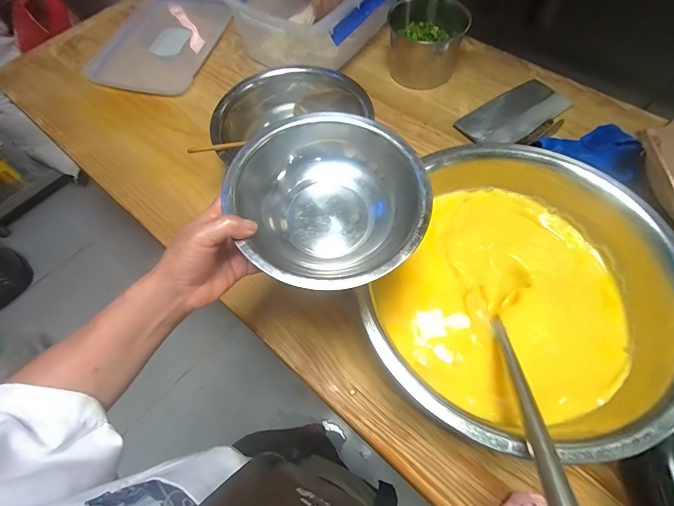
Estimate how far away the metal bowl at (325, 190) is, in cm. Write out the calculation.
Edge pixels: (220, 201), (432, 201)
True size ≈ 21.4 cm
Apparent size = 432 − 220 = 212 px
Focal length ≈ 350 px
Depth = focal length × true size ÷ apparent size = 350 × 21.4 ÷ 212 = 35.3 cm
